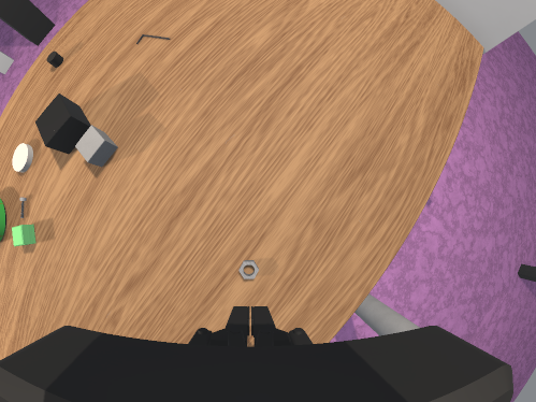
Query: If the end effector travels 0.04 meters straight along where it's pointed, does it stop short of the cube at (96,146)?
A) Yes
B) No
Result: A
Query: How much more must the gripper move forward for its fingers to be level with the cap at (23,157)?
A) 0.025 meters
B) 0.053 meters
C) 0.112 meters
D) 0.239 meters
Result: C
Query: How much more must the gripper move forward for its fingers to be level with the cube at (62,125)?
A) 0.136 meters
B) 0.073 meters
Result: B
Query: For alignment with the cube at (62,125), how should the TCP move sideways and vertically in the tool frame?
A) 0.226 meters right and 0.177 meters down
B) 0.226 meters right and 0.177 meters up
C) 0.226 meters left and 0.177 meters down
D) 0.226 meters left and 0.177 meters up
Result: D
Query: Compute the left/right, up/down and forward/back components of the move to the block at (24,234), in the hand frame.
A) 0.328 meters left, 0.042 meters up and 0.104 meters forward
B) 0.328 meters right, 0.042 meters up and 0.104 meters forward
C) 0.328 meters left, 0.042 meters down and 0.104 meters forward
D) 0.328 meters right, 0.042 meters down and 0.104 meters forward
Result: A
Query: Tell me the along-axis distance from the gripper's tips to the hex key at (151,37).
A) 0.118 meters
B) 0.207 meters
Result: A
